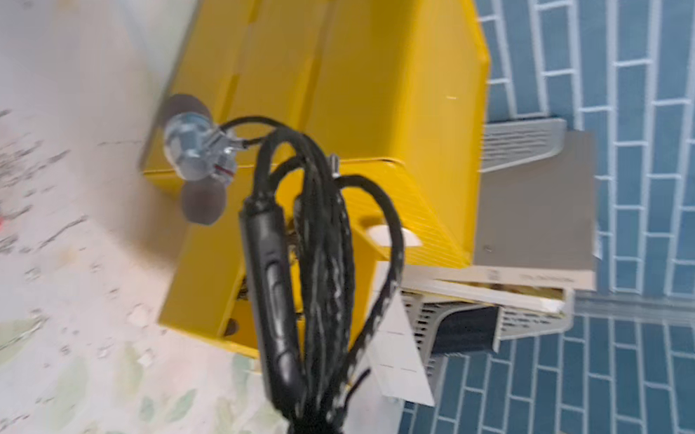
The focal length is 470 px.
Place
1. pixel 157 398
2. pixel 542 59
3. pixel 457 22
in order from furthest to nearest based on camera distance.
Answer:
pixel 542 59, pixel 157 398, pixel 457 22

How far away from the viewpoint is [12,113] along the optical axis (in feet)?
0.903

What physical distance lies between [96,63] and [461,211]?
0.290 m

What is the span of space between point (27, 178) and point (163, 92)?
126 mm

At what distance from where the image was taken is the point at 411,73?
282 mm

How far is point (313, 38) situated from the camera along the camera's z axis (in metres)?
0.326

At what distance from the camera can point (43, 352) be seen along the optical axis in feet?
0.988

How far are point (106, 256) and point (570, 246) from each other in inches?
18.63

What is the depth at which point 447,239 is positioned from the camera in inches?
13.99

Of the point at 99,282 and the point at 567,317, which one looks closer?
the point at 99,282

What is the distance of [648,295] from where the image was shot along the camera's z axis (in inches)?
36.46

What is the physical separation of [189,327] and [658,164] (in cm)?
69.5

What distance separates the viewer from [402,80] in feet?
0.918

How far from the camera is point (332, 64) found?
12.19 inches

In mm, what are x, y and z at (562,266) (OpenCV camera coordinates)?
(231, 49, 538)

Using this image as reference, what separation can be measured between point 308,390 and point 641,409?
913mm

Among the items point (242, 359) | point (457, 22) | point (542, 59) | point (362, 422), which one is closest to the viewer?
point (457, 22)

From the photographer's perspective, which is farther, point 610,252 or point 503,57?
point 610,252

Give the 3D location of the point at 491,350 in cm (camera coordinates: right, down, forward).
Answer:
(21.1, 18.5, 73.8)

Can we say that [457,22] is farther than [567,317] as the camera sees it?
No

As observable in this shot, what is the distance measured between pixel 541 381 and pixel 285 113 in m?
0.781

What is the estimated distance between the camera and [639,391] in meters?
0.837

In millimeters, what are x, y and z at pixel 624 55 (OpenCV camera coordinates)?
(342, -190, 605)
